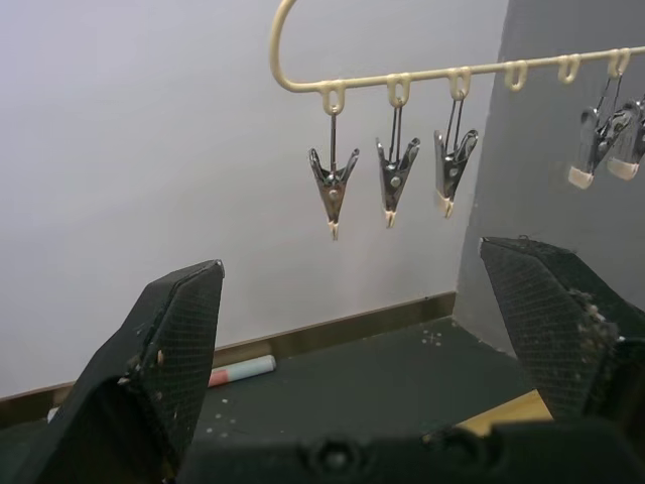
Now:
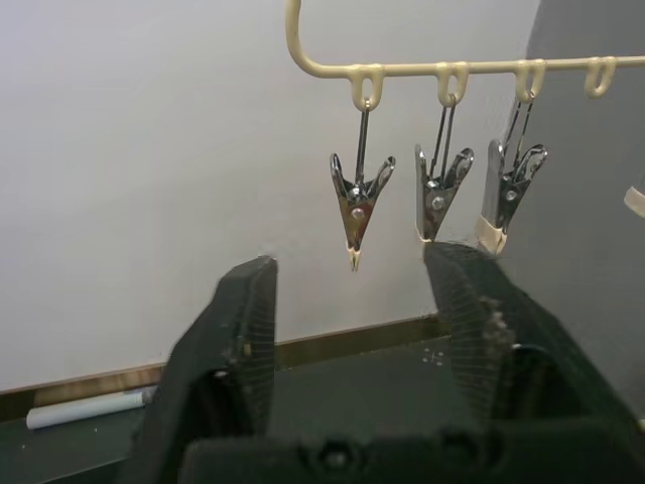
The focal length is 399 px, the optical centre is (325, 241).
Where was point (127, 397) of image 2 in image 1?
hidden
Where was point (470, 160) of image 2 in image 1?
moved
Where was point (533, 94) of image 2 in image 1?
moved
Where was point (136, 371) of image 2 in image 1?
hidden
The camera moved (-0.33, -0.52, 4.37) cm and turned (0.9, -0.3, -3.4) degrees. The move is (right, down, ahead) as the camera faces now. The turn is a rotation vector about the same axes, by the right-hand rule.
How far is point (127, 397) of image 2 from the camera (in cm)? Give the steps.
Match in image 1: hidden, so can't triangulate
Depth ≈ 95.5 cm
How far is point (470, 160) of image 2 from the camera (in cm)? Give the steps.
Match in image 1: it moved, so can't triangulate
Depth ≈ 18.5 cm
